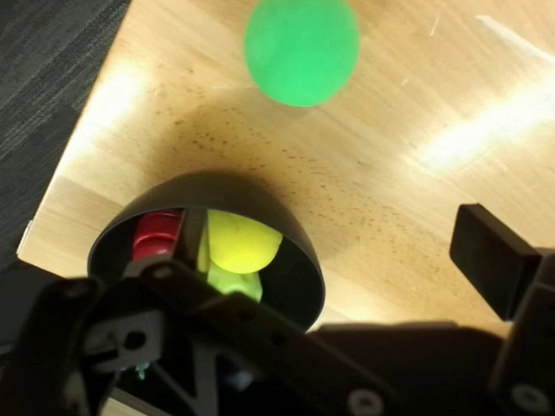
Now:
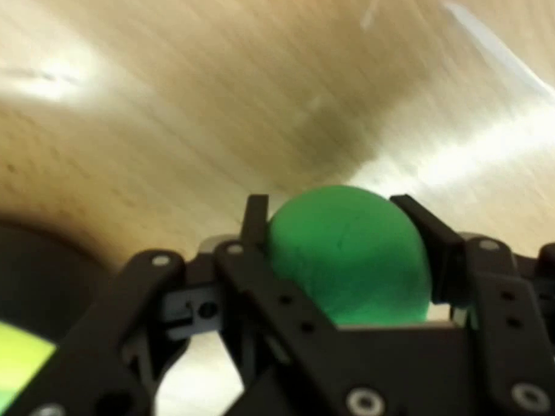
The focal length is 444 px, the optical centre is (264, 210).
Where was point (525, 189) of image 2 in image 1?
[543, 119]
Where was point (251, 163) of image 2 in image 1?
[366, 122]
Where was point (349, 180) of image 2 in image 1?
[427, 126]
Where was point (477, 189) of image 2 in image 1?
[511, 122]
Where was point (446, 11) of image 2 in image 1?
[478, 20]
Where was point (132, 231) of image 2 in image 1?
[290, 175]
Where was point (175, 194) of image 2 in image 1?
[319, 147]
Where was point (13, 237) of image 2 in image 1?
[232, 180]
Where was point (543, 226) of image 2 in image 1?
out of view
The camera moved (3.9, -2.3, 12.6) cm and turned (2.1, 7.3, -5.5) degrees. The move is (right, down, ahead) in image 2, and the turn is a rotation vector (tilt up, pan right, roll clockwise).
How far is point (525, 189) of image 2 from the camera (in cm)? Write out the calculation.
Match in image 1: (543, 119)
Lens distortion: small
Corrected for the turn = (543, 119) rotated by (-2.1, -7.3, 5.5) degrees = (474, 164)
Disparity in x = 474 - 525 = -51 px
Pixels from centre = 474 - 264 = 210 px
Depth = (focal length * move right - pixels from centre * move ahead) / disparity = (444 * 3.9 - 210 * 12.6) / (-51) = (1731.6 - 2646) / (-51) = -914.4 / (-51) = 17.9 cm
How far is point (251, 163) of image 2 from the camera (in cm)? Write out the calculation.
Match in image 1: (366, 122)
Lens distortion: small
Corrected for the turn = (366, 122) rotated by (-2.1, -7.3, 5.5) degrees = (314, 148)
Disparity in x = 314 - 251 = 63 px
Pixels from centre = 314 - 264 = 50 px
Depth = (focal length * move right - pixels from centre * move ahead) / disparity = (444 * 3.9 - 50 * 12.6) / 63 = (1731.6 - 630) / 63 = 1101.6 / 63 = 17.5 cm
